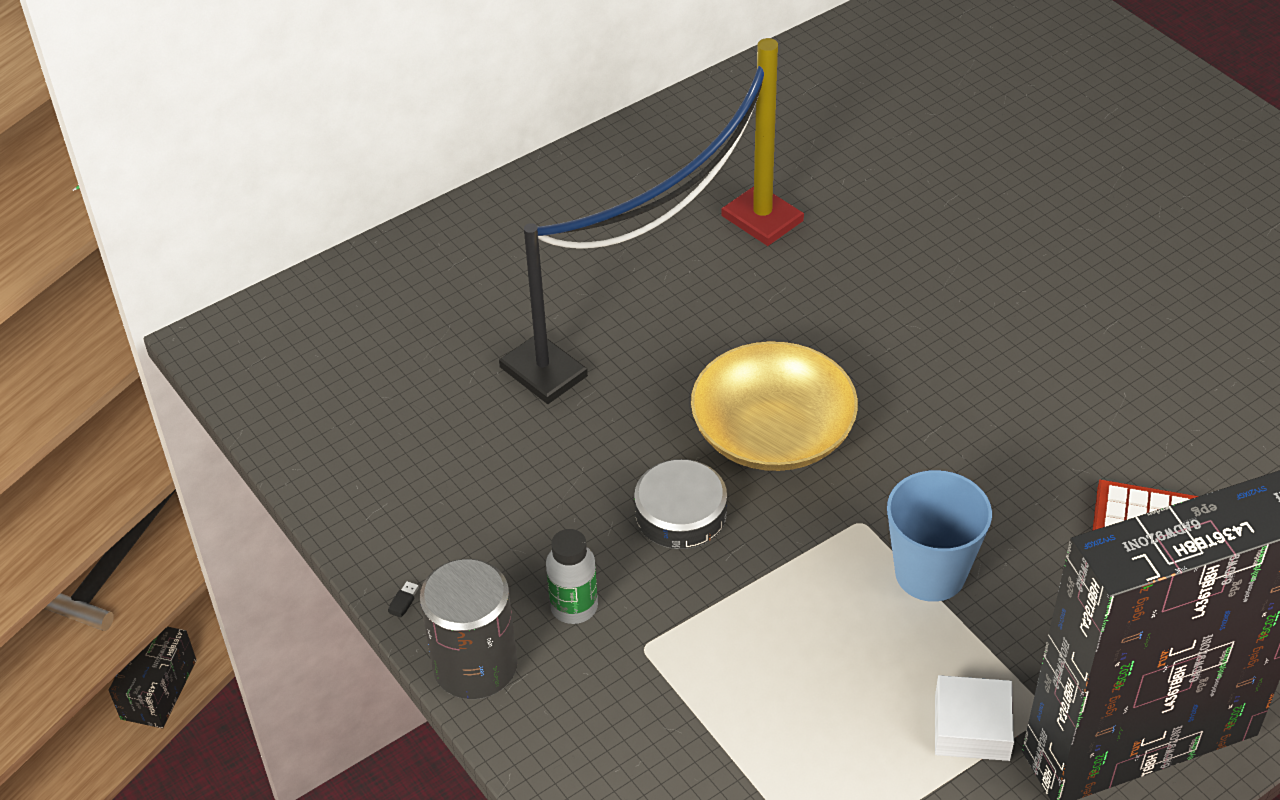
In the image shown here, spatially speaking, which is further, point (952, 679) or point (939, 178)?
point (939, 178)

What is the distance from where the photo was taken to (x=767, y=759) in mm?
1606

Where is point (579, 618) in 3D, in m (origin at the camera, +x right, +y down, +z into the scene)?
(-0.054, 0.194, 1.701)

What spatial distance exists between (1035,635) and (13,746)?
139.7 cm

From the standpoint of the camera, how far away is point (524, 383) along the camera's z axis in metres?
1.894

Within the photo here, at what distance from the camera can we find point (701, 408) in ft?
6.041

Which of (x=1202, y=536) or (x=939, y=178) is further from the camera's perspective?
(x=939, y=178)

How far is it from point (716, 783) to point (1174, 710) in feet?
1.228

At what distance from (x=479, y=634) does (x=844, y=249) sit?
661mm

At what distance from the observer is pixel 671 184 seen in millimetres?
1887

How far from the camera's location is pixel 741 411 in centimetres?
186.5

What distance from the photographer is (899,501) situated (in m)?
1.695

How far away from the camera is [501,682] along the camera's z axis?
1647 mm

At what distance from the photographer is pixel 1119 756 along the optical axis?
60.78 inches

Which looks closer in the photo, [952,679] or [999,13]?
[952,679]

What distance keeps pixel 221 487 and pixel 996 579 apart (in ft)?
2.988

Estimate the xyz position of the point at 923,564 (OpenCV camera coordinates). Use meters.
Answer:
(0.245, 0.142, 1.660)

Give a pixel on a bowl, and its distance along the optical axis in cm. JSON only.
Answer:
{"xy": [774, 405], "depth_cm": 186.9}

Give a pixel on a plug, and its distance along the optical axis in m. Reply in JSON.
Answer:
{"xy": [403, 599], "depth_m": 1.717}
